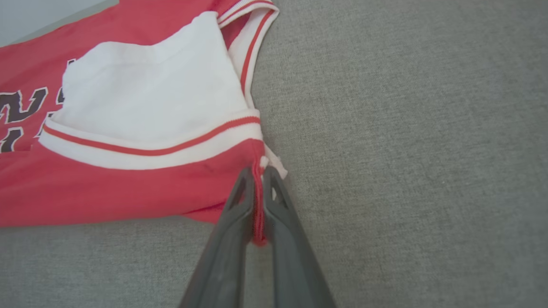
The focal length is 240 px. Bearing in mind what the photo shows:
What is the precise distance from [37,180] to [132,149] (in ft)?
0.230

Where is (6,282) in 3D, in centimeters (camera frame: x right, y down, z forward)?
(-14.9, 7.1, 11.5)

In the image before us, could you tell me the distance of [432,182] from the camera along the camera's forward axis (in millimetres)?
105

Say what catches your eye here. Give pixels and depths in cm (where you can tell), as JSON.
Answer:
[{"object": "white sleeve", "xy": [152, 102], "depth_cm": 15.3}, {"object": "red hem", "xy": [258, 203]}]

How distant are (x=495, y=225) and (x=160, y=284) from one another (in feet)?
0.482

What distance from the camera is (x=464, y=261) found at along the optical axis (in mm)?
90

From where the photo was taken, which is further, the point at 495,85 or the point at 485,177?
the point at 495,85

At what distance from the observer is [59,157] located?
0.145 metres

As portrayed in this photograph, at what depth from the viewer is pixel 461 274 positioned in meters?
0.088

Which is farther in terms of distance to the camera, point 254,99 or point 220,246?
point 254,99

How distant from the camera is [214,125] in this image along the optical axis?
123 mm

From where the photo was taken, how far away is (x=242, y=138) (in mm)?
114

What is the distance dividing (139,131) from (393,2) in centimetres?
19.4

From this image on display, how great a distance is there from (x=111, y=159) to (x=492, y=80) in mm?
216

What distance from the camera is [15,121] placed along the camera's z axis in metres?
0.189

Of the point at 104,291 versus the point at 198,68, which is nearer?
the point at 104,291

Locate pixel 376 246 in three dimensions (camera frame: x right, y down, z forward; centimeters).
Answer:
(4.3, 3.9, 9.8)

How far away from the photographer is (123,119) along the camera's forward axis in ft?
0.490
